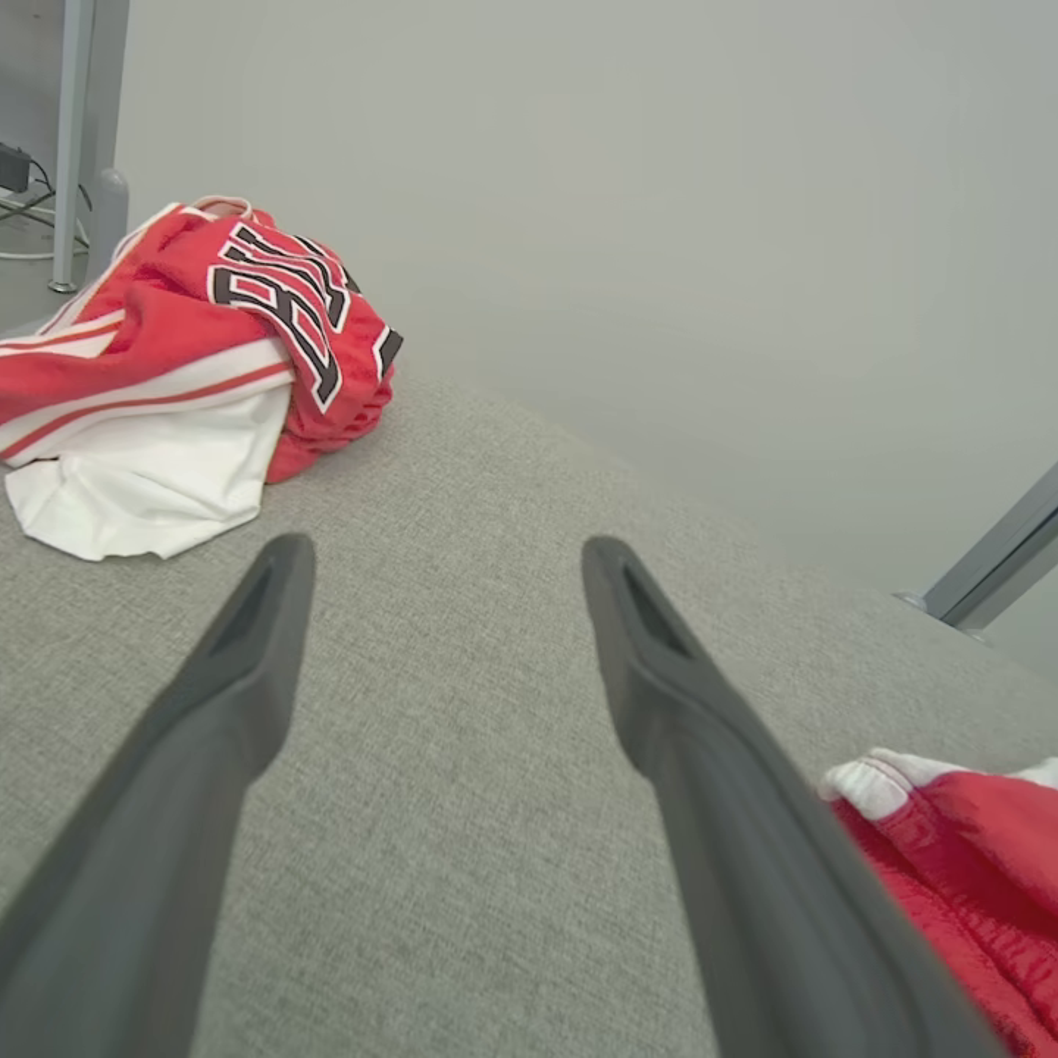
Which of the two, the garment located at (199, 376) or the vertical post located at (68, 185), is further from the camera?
The vertical post
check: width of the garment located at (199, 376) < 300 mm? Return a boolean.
True
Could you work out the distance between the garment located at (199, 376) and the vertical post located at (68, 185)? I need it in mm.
943 mm
